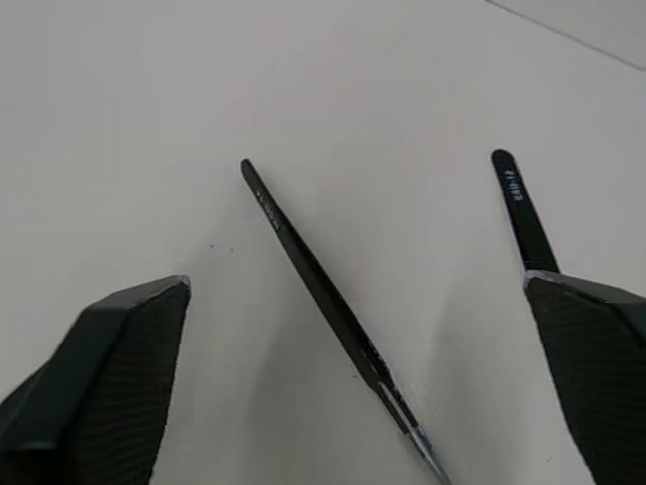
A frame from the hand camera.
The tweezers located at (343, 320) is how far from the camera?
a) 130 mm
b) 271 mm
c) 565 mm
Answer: a
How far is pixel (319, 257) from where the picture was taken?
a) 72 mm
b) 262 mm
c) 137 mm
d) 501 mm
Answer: c
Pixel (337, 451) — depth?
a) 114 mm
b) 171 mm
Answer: a
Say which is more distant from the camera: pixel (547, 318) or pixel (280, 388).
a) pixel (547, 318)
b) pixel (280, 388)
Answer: b
